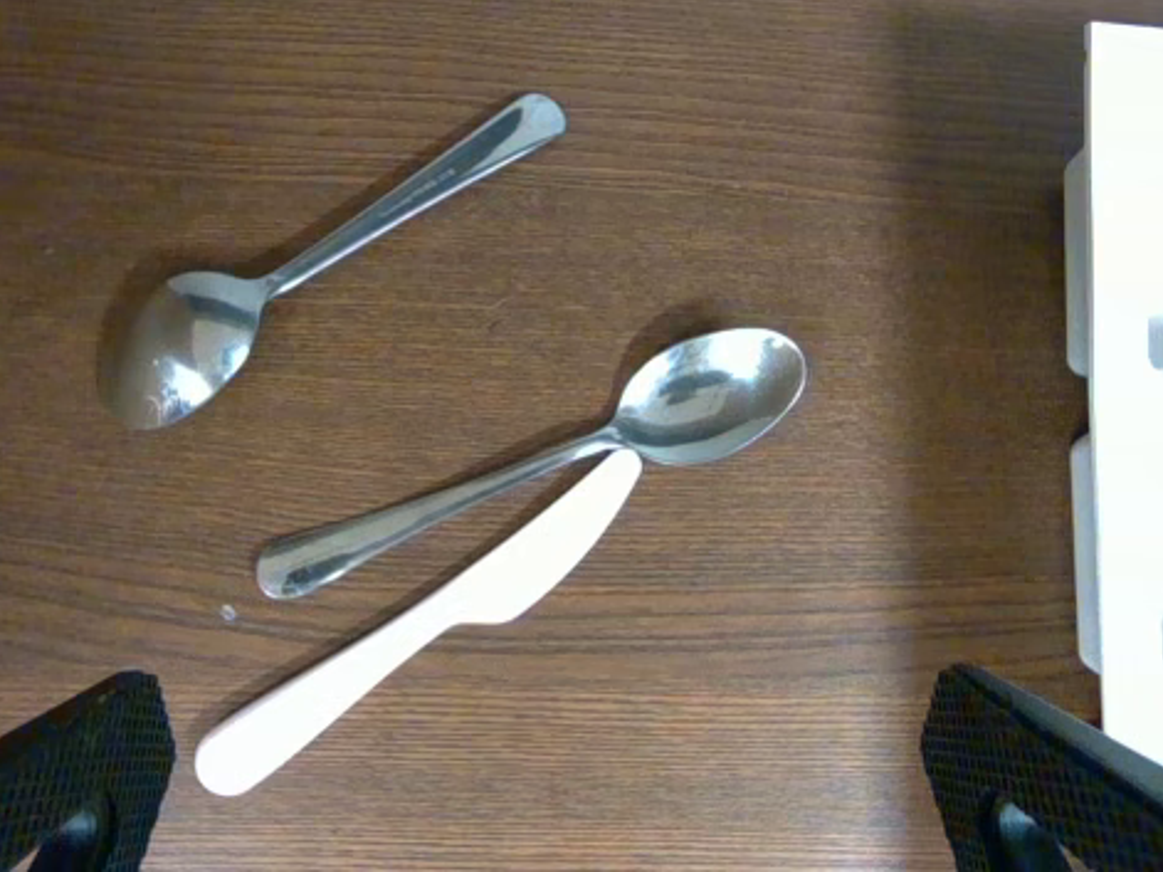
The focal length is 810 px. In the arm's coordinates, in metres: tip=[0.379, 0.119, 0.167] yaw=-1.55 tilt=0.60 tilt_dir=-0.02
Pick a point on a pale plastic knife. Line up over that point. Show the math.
Pale plastic knife: at (492, 591)
Spot straight below the gripper: (535, 602)
Gap right in the image ~ -0.014 m
Gap up in the image ~ 0.003 m
Image right, in the arm's axes = (cos(yaw), sin(yaw)) = (cos(-1.55), sin(-1.55)) = (0.021, -1.000)
Image up, in the arm's axes = (-sin(yaw), cos(yaw)) = (1.000, 0.021)
Move = gap right * image right + gap up * image up = -0.014 * (0.021, -1.000) + 0.003 * (1.000, 0.021) = (0.003, 0.014) m
Goal = tip + move = (0.379, 0.119) + (0.003, 0.014) = (0.382, 0.133) m
Distance to move = sqrt(0.003**2 + 0.014**2) = 0.014 m
Lined up before the move (within 0.02 m)? 0.014 < 0.02, so yes
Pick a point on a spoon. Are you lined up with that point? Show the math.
Spoon: at (717, 389)
Spot straight below the gripper: (535, 602)
Gap right in the image ~ 0.063 m
Gap up in the image ~ 0.074 m
Image right, in the arm's axes = (cos(yaw), sin(yaw)) = (cos(-1.55), sin(-1.55)) = (0.021, -1.000)
Image up, in the arm's axes = (-sin(yaw), cos(yaw)) = (1.000, 0.021)
Move = gap right * image right + gap up * image up = 0.063 * (0.021, -1.000) + 0.074 * (1.000, 0.021) = (0.075, -0.061) m
Goal = tip + move = (0.379, 0.119) + (0.075, -0.061) = (0.454, 0.058) m
Distance to move = sqrt(0.075**2 + (-0.061)**2) = 0.097 m
Lined up (within 0.02 m)? 0.097 >= 0.02, so no
